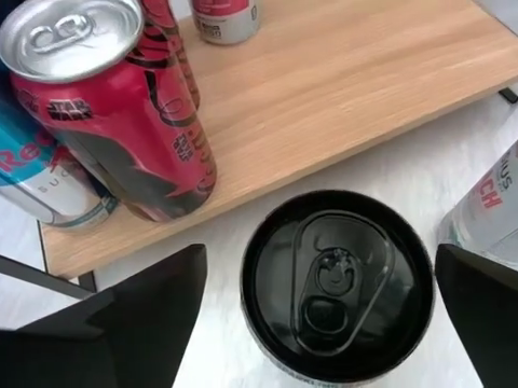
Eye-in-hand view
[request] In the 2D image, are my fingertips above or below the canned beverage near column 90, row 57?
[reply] Below.
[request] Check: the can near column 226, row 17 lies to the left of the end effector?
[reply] Yes.
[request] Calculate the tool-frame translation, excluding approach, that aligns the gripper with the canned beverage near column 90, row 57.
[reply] Left by 8.1 centimetres / up by 6.0 centimetres.
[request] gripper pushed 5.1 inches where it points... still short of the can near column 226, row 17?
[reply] Yes.
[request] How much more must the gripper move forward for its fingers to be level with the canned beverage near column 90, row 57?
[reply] About 3.8 centimetres.
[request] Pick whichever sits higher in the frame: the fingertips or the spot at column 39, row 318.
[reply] The fingertips.
